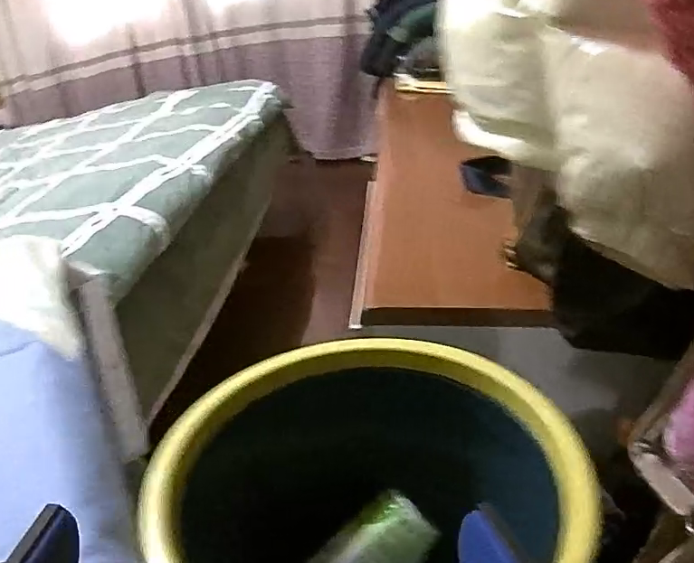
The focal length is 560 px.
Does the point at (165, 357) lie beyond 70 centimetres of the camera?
Yes
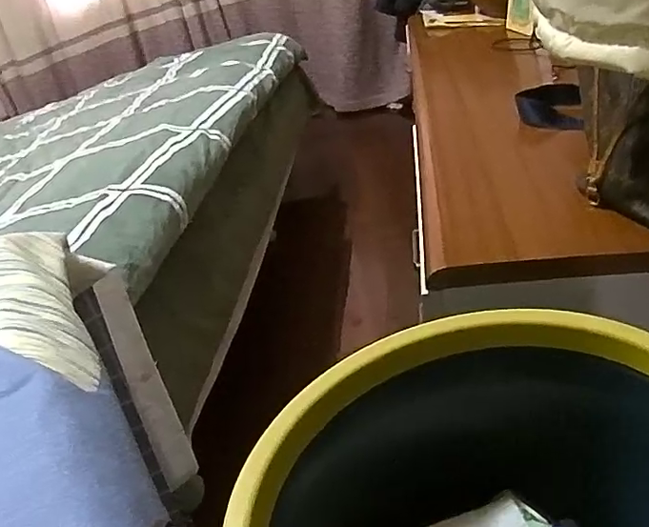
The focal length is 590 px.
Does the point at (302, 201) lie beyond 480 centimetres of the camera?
No
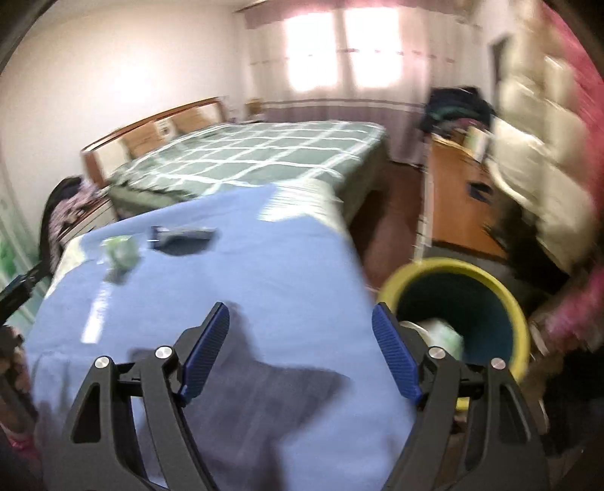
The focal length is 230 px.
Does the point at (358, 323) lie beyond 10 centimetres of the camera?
Yes
